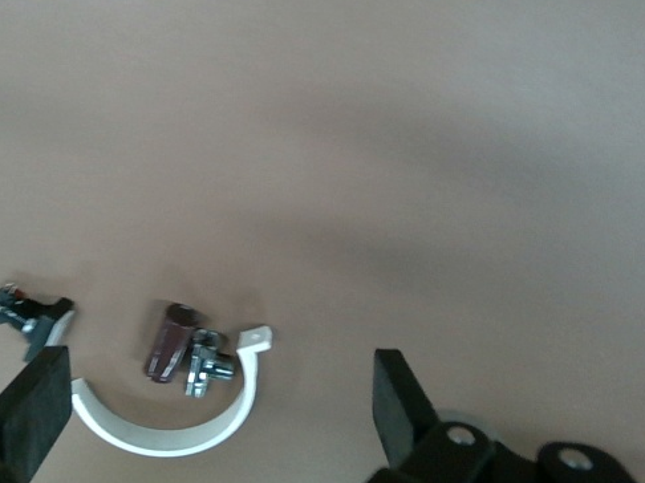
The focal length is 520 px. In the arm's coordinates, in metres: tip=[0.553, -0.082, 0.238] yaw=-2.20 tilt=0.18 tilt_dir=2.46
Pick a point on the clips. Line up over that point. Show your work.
Clips: pixel (220, 415)
Where the gripper would land: (242, 180)
Offset right in the image ≈ -0.025 m
Offset up in the image ≈ -0.220 m
Image right, in the arm's axes = (cos(yaw), sin(yaw)) = (cos(-2.20), sin(-2.20)) = (-0.589, -0.808)
Image up, in the arm's axes = (-sin(yaw), cos(yaw)) = (0.808, -0.589)
Move = offset right × image right + offset up × image up = -0.025 × (-0.589, -0.808) + (-0.220) × (0.808, -0.589) = (-0.163, 0.150) m
Target = tip + move = (0.553, -0.082) + (-0.163, 0.150) = (0.390, 0.068) m
Length of the move = √((-0.163)² + 0.150²) = 0.222 m
Lined up already (within 0.02 m)? 0.222 ≥ 0.02, so no
